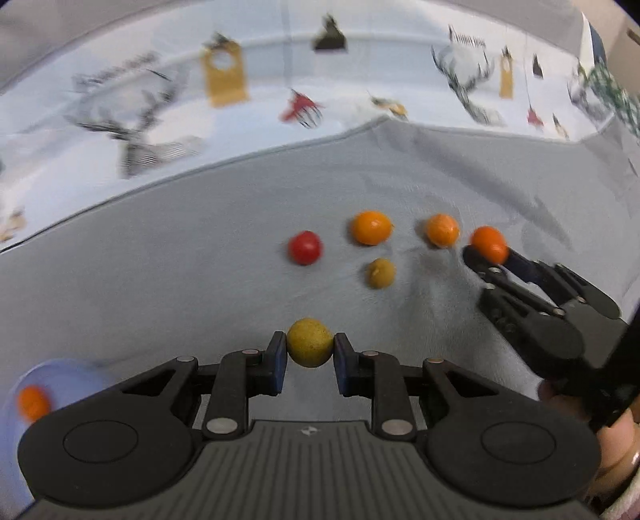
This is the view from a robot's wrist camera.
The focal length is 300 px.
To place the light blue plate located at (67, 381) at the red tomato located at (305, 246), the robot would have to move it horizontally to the right in the image.
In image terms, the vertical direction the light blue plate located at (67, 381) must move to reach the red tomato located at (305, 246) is up.
